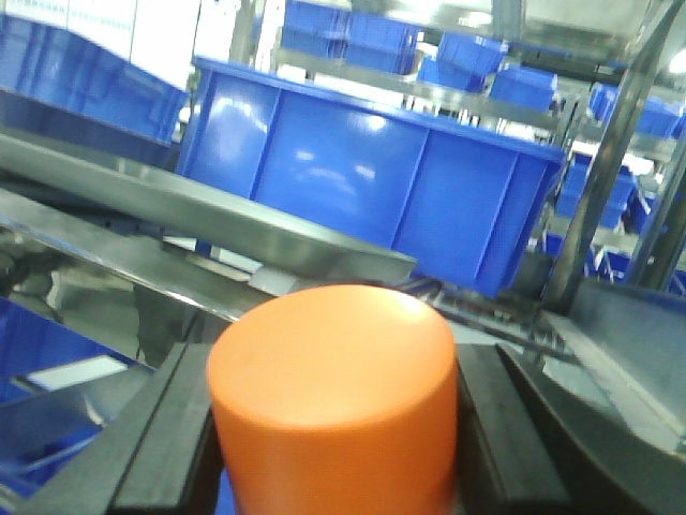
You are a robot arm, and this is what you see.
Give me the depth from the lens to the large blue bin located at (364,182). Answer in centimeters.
62.3 centimeters

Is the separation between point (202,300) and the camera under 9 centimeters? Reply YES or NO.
NO

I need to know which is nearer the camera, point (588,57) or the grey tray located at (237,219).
The grey tray located at (237,219)

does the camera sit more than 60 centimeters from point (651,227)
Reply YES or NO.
YES

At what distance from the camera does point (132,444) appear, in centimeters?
7.8 centimeters

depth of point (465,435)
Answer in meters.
0.085 meters

